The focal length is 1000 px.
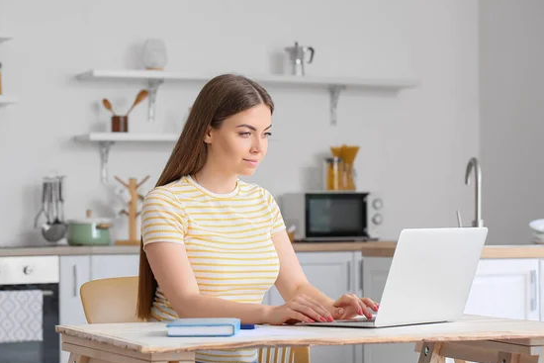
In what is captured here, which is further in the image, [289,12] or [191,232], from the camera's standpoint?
[289,12]

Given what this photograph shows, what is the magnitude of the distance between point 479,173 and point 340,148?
1428 mm

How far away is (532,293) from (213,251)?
1.80 m

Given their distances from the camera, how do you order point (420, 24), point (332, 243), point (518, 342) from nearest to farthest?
point (518, 342), point (332, 243), point (420, 24)

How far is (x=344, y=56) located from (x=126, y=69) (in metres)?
1.23

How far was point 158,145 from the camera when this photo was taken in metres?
5.04

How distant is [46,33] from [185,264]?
305 cm

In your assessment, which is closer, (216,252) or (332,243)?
(216,252)

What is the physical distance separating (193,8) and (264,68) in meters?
0.48

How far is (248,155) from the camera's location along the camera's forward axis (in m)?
2.21

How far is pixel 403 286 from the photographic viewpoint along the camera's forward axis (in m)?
1.93

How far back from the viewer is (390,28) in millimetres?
5520

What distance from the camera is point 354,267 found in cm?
473

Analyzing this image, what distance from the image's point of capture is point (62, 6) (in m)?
4.89

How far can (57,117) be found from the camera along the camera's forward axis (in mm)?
4861

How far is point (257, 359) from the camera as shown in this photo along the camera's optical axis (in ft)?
8.00

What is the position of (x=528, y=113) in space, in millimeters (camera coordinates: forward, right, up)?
(5251, 1356, 361)

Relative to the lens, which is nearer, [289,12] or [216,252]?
[216,252]

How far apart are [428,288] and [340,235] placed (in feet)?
9.72

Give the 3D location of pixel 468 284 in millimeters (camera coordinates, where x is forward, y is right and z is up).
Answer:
(2092, 413, -217)

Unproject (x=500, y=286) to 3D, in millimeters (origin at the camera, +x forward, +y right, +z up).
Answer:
(3526, 813, -372)

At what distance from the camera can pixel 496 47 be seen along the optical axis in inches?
218

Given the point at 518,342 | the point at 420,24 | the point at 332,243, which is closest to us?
the point at 518,342
